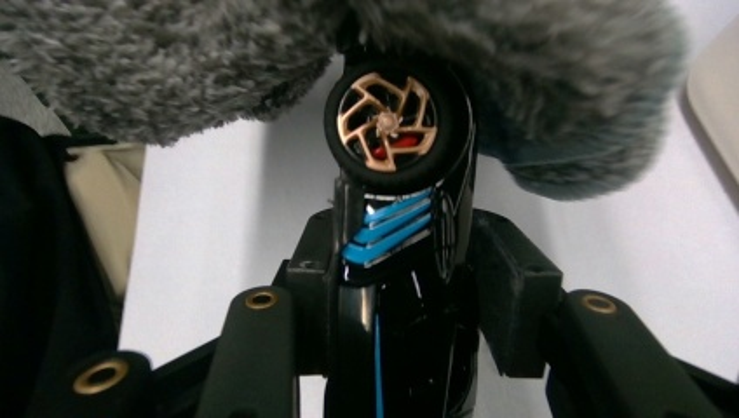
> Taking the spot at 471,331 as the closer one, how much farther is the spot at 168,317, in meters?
About 0.07 metres further away.
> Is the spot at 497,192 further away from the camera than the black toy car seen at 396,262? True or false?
true
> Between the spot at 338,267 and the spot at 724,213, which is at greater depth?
The spot at 724,213, I'd say.
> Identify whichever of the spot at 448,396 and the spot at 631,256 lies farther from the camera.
Looks like the spot at 631,256.
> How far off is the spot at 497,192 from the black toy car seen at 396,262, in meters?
Straight line: 0.12 metres.
